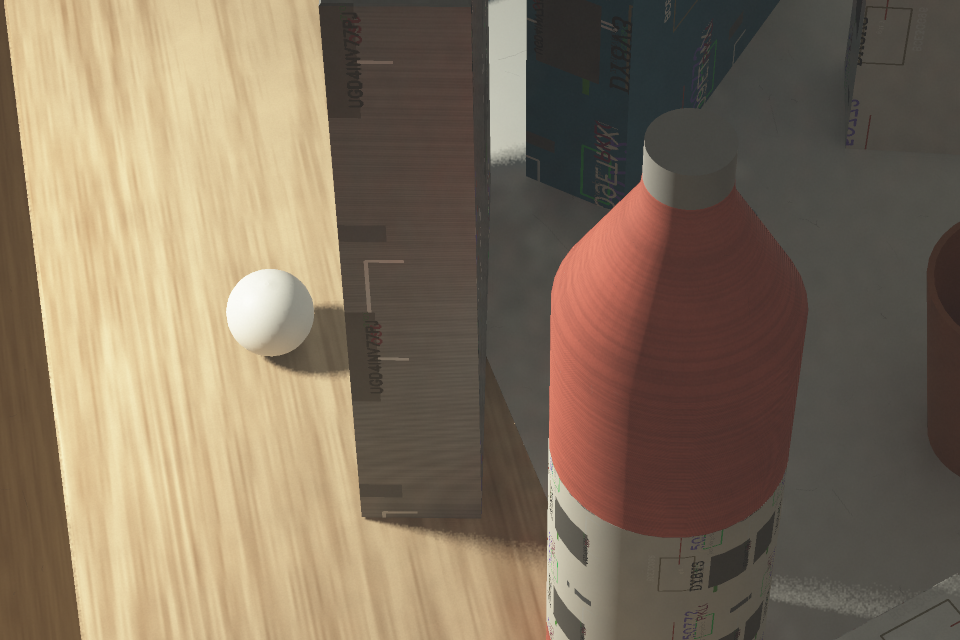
Q: Between the box at <413, 243> and the ball at <270, 312>, which is nearer the lens?
A: The box
Q: Distance from camera to point <389, 445> minus distance to the bottle at <671, 403>: what is it?
A: Around 8.5 in
Q: Can you estimate how far the bottle at <671, 403> is from the ball at <270, 312>?
A: Around 12.9 in
Q: Work out how far point <735, 64> is from the camera's viewpoint.
A: Around 49.4 in
